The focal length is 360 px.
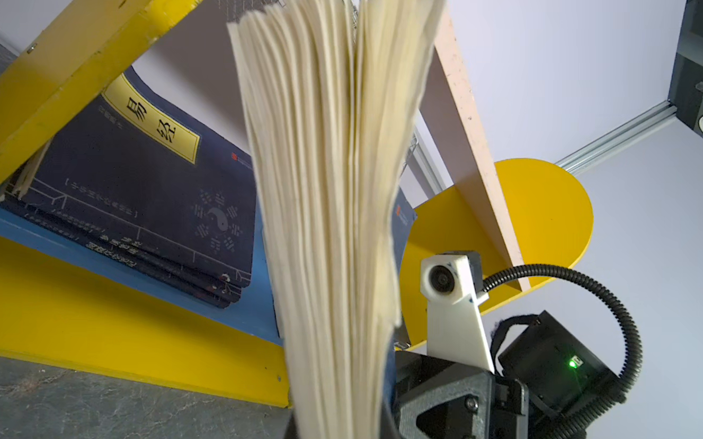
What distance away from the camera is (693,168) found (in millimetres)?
845

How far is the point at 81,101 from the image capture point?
0.523 ft

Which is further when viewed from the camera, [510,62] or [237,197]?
[510,62]

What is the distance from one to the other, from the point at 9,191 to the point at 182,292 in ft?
0.45

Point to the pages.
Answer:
(334, 168)

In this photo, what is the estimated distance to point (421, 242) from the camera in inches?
23.74

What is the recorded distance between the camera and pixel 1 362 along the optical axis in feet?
0.91

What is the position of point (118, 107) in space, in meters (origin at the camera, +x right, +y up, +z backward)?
(-0.181, 0.081, -0.263)

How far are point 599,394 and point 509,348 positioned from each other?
2.59 inches

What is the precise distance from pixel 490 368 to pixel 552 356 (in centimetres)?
7.2

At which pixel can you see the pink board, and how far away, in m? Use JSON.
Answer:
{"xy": [475, 142], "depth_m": 0.260}

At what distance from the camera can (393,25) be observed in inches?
2.72

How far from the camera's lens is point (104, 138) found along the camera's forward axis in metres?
0.24

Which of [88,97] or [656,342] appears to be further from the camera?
[656,342]

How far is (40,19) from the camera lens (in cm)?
42.8

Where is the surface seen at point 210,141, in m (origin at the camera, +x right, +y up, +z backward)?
(-0.139, 0.072, -0.340)

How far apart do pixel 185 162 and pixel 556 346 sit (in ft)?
1.11

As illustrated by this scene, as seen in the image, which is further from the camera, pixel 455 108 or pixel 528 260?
pixel 528 260

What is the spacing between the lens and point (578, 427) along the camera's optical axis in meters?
0.29
